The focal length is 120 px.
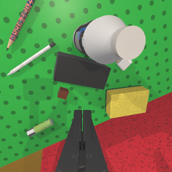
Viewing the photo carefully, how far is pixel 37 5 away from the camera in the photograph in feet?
0.752

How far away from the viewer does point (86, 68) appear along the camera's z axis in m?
0.225

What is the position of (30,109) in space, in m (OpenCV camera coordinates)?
(-0.137, 0.058, 0.305)

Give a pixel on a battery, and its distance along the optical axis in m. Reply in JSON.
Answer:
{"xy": [39, 127], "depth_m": 0.310}

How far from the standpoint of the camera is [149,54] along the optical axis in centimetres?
32.3

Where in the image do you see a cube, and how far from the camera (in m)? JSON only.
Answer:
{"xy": [63, 92], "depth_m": 0.286}

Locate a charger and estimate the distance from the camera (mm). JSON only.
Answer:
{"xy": [123, 63], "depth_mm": 300}

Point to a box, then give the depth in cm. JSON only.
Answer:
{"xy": [80, 71], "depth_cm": 22.5}

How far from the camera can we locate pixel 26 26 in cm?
23.8

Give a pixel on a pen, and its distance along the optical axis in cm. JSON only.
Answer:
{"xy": [31, 58], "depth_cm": 25.5}

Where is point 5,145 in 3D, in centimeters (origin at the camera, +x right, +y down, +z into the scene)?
(-21.2, 15.5, 32.6)

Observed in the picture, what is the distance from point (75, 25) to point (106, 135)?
63.9cm

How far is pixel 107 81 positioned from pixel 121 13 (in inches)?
6.32

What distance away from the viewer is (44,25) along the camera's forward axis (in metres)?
0.244

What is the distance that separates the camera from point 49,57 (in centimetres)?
26.9

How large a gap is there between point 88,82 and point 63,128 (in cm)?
18.0

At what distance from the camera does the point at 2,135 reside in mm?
313

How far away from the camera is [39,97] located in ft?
0.980

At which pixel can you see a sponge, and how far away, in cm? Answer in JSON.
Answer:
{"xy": [126, 100], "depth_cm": 31.4}
